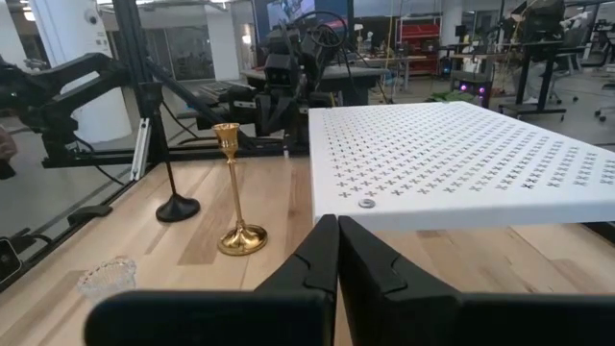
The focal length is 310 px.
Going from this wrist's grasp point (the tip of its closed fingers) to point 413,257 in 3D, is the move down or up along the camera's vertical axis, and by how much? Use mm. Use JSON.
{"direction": "down", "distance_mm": 81}

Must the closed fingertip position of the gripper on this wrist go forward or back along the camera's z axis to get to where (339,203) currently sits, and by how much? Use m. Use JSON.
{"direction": "forward", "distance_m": 0.071}

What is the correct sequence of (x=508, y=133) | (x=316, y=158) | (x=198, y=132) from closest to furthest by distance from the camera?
(x=316, y=158), (x=508, y=133), (x=198, y=132)

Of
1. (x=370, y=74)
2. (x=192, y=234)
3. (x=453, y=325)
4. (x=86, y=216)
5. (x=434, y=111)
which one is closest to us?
(x=453, y=325)

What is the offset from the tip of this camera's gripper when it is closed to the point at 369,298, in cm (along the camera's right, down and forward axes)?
(0.2, 0.7, -4.4)

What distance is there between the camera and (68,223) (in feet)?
1.657

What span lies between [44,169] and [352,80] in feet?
3.375

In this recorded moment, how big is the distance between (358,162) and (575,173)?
0.143 meters

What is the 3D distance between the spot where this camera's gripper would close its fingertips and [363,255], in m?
0.037

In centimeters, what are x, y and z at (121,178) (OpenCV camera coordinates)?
(-42.2, 0.6, 69.8)

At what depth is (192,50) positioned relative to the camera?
11.003ft

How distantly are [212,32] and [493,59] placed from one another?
3.237 m

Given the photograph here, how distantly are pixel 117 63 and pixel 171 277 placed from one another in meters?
0.579

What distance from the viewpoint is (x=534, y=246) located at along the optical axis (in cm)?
38.5

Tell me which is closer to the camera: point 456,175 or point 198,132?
point 456,175

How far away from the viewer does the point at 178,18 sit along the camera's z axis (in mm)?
3261

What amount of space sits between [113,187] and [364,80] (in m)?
0.983

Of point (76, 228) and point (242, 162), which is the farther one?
point (242, 162)

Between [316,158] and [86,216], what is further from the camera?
[86,216]

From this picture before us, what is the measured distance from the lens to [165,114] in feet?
2.679

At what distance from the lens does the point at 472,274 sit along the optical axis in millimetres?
346

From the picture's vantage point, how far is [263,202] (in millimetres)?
540

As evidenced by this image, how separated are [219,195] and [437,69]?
3950 millimetres

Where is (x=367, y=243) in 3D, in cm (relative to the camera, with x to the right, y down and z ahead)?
(1.5, 1.7, 7.9)

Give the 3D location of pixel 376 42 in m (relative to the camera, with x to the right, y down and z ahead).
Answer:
(0.820, -1.611, 3.755)

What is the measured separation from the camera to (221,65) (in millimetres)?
3418

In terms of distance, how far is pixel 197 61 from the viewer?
3394 mm
